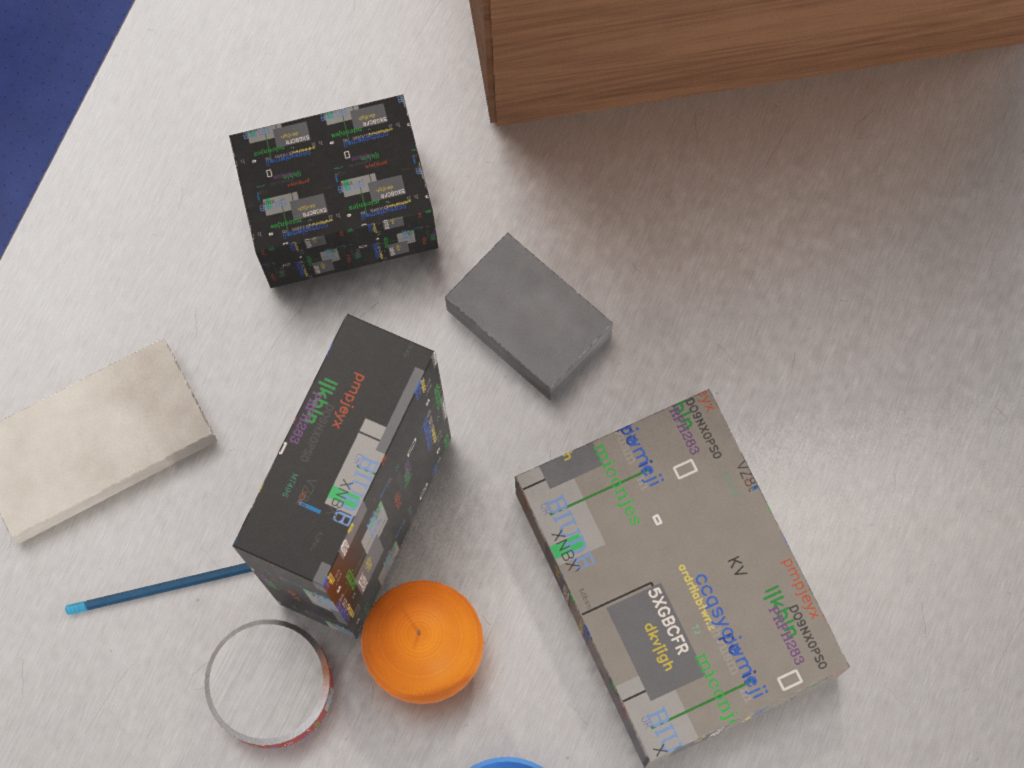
From where the picture was taken, the pencil seen at column 157, row 588 is about 4.5 feet away.
From where the picture was taken, the surface at column 168, row 485 is about 4.6 feet away.
From where the picture was taken, the surface at column 791, row 703 is about 4.4 feet away.
